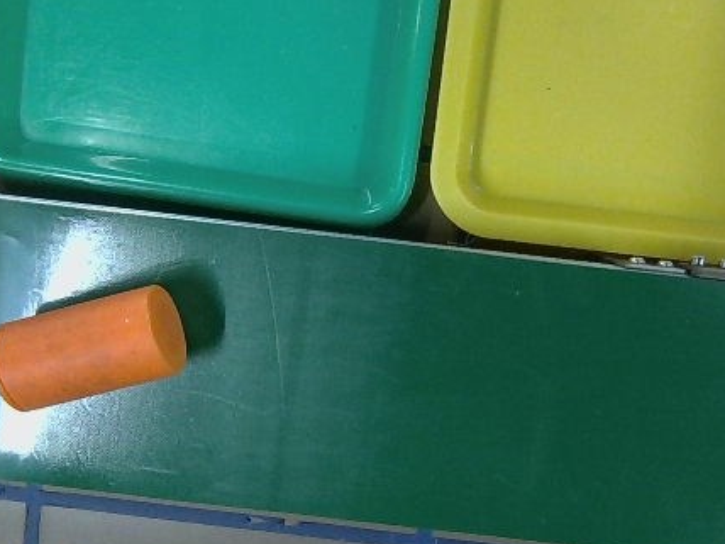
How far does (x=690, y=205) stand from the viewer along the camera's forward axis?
1.495 ft

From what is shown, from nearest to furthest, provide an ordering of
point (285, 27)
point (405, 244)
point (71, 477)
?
point (405, 244) < point (71, 477) < point (285, 27)

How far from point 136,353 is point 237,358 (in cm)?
5.2

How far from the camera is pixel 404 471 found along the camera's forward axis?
1.351ft

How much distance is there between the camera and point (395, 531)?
0.486m

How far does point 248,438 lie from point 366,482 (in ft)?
0.219

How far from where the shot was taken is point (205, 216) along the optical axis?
0.459 m

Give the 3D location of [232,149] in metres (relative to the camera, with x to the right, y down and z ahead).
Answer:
(-0.075, -0.071, 0.464)

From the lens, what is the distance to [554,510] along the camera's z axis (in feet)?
1.348

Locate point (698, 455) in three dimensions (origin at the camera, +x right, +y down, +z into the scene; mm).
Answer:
(177, 96, 405)

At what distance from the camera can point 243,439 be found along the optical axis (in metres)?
0.415

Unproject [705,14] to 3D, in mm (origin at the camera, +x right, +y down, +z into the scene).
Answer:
(194, -146, 443)

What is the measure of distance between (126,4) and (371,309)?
0.743ft

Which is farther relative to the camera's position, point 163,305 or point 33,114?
point 33,114

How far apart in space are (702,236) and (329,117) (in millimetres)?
222

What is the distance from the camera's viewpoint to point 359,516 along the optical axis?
415mm

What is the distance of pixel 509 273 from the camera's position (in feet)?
1.303

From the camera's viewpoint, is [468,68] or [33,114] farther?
[33,114]

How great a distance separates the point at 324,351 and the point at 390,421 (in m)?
0.050

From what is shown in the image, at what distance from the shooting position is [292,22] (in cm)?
45.4

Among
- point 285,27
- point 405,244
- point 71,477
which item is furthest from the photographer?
point 285,27

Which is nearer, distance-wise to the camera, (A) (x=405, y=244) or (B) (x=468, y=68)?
(A) (x=405, y=244)

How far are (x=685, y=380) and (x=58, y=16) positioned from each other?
39.9cm
